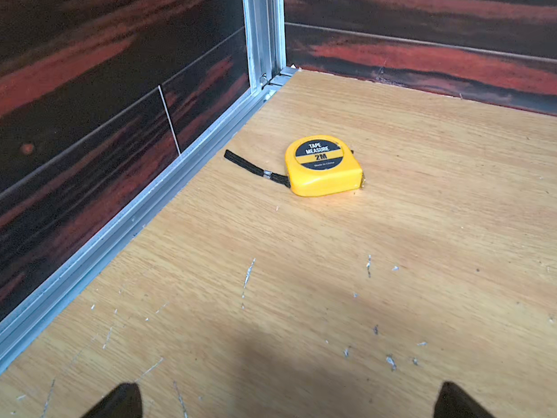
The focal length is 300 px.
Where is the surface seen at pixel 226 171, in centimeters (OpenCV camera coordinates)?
(-4.8, -3.2, 29.0)

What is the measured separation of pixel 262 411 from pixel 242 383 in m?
0.018

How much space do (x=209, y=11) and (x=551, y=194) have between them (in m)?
0.383

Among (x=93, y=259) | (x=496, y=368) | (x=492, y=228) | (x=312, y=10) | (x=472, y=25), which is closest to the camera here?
(x=496, y=368)

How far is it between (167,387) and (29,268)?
0.175m

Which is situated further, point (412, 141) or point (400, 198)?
point (412, 141)

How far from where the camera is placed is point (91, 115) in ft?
0.885

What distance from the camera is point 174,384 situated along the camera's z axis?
0.545 ft

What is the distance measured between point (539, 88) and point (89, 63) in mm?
453

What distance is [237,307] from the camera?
19.6cm

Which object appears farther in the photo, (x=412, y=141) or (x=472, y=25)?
(x=472, y=25)

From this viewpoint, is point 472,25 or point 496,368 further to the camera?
point 472,25

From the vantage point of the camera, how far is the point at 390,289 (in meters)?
0.198

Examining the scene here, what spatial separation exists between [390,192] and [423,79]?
8.40 inches

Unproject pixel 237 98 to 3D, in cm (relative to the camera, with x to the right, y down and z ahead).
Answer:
(-5.9, -15.1, 45.9)

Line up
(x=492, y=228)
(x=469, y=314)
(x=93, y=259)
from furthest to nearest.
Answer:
(x=93, y=259), (x=492, y=228), (x=469, y=314)

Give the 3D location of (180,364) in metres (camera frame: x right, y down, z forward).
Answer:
(-0.057, 0.086, 0.173)

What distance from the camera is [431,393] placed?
0.511ft

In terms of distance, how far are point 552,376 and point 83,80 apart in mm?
372

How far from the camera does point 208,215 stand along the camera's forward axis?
253mm

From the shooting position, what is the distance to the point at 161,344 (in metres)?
0.182

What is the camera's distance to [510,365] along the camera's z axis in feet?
0.533

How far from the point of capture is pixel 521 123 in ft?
1.039
